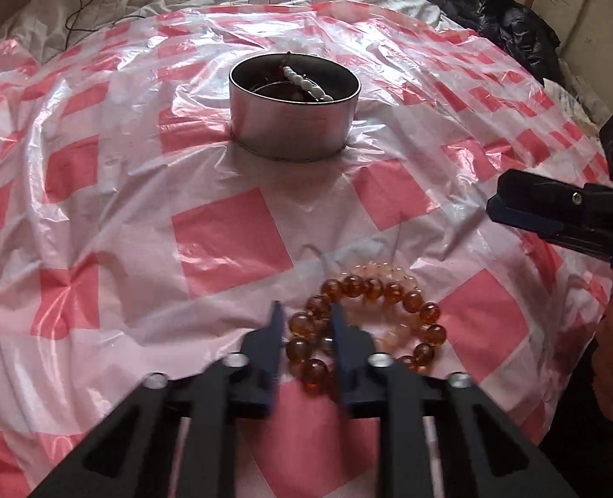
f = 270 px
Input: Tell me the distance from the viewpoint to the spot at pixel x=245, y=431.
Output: approx. 8.7 cm
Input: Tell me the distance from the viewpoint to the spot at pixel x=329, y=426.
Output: approx. 9.5 cm
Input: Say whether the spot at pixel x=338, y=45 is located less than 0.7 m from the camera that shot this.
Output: yep
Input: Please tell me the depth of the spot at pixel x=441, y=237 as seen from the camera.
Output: approx. 16.1 cm
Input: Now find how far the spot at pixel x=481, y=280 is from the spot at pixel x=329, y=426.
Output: approx. 12.6 cm
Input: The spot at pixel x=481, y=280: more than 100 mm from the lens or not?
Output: yep
